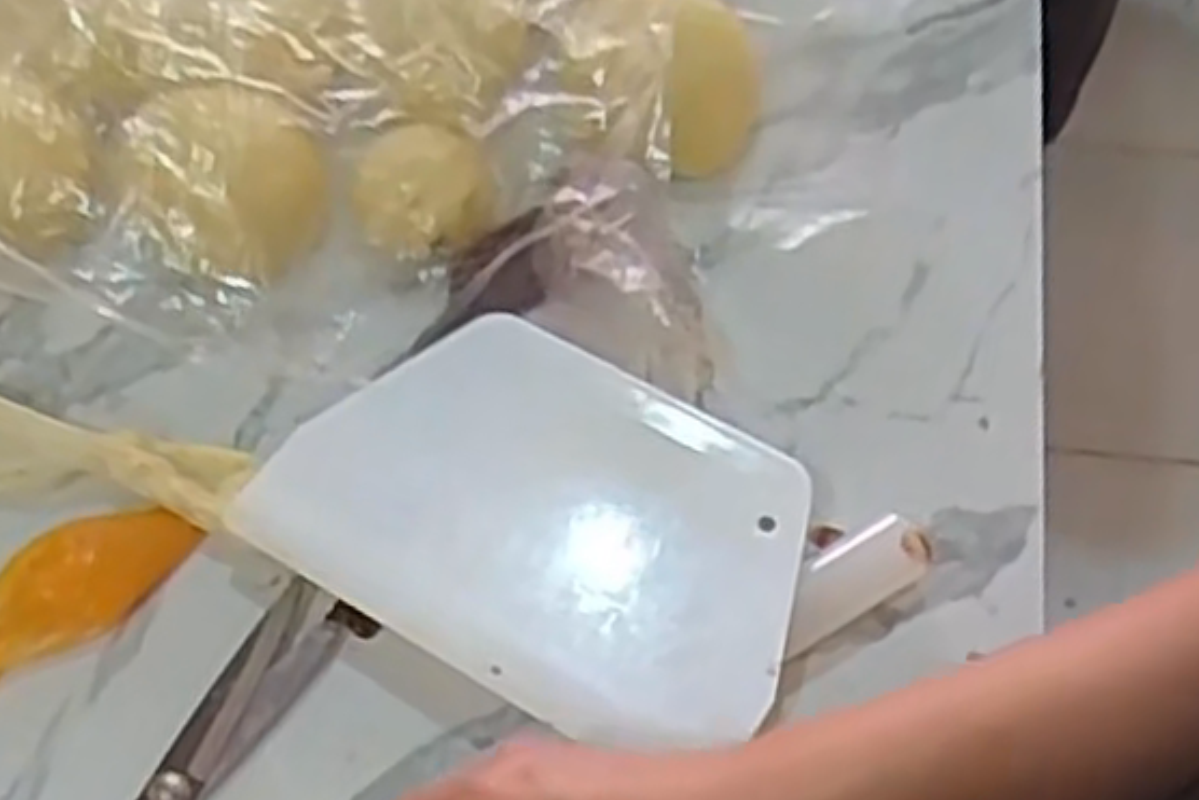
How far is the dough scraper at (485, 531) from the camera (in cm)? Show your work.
Edges: (277, 447), (772, 709)
True span ≈ 19.0 cm
Span in pixels = sqrt((772 - 277)^2 + (709 - 447)^2) = 560 px
Focal length ≈ 1480 px
Depth = focal length * true span / span in pixels = 1480 * 19.0 / 560 = 50.2 cm
